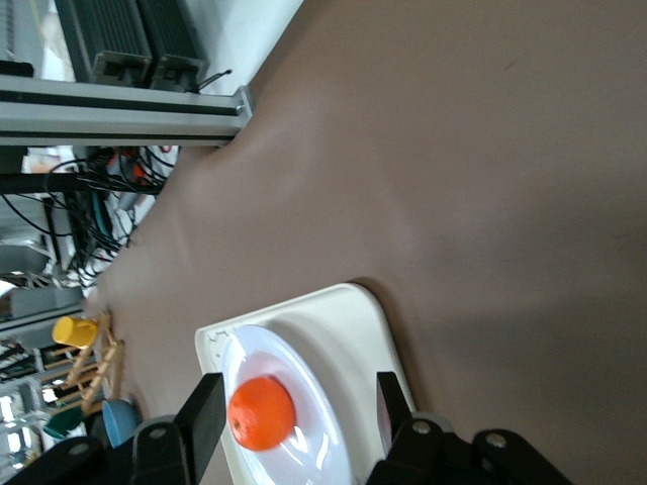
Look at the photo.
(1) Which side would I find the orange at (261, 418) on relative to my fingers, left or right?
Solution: From what I can see, left.
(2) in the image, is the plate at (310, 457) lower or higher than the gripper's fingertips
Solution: The plate at (310, 457) is lower in the image.
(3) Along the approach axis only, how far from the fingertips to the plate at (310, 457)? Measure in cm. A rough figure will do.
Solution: Still 24 centimeters.
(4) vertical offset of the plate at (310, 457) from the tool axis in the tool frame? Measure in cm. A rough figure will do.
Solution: It's 20 centimeters down in the gripper's frame.
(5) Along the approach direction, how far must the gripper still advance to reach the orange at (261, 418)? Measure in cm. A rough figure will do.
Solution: 23 centimeters from the fingertips.
